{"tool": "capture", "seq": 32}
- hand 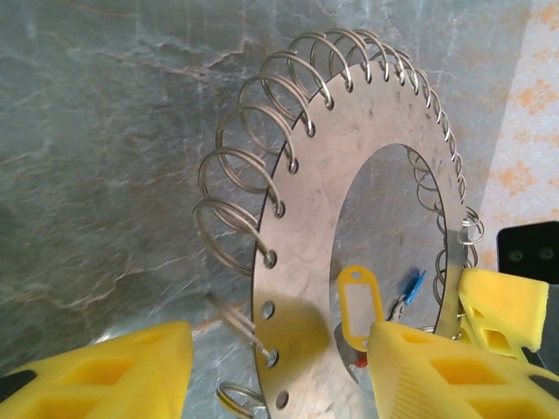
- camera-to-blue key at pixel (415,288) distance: 31.9 centimetres
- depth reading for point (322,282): 9.3 centimetres
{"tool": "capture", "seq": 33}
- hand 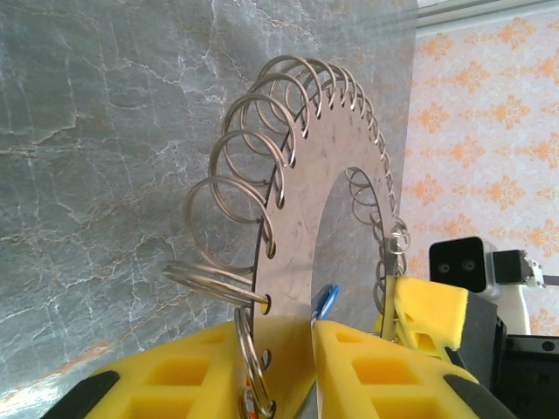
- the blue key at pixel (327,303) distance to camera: 34.1 centimetres
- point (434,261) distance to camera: 26.6 centimetres
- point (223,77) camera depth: 19.9 centimetres
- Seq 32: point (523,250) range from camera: 23.1 centimetres
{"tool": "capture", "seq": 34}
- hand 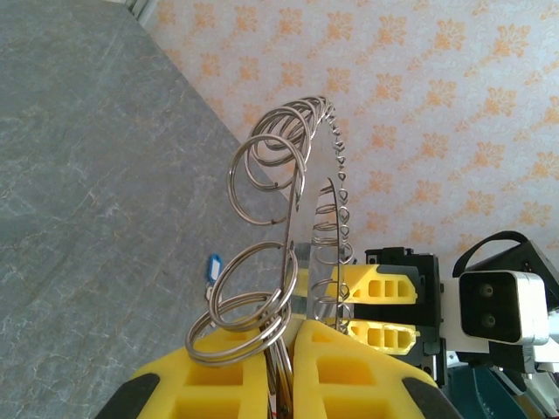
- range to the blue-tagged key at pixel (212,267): 48.1 centimetres
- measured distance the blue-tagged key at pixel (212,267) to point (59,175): 22.0 centimetres
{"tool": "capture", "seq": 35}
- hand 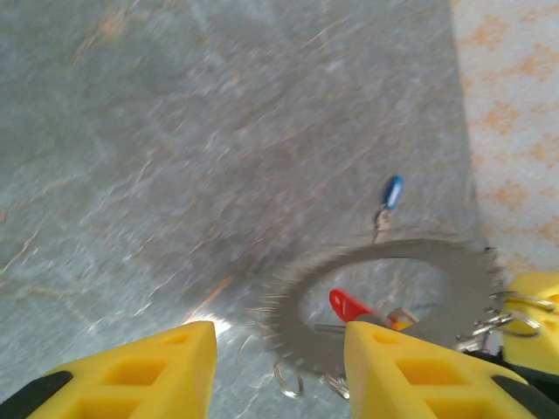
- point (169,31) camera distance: 21.4 centimetres
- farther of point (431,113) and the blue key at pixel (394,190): point (431,113)
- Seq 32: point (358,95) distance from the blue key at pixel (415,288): 26.6 centimetres
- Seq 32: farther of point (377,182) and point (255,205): point (377,182)
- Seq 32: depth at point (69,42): 7.4 centimetres
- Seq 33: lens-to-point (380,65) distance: 45.5 centimetres
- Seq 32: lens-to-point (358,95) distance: 9.9 centimetres
